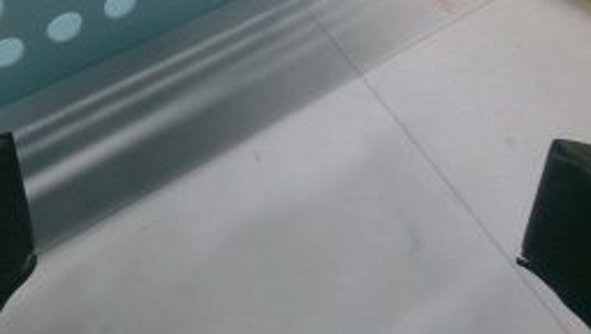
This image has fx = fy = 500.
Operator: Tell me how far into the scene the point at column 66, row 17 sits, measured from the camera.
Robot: approximately 11.5cm
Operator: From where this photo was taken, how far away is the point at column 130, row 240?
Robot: approximately 12.3cm
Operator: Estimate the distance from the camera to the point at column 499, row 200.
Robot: approximately 14.9cm
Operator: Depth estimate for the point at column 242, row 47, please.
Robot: approximately 15.3cm
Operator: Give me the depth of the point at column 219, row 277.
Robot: approximately 12.4cm
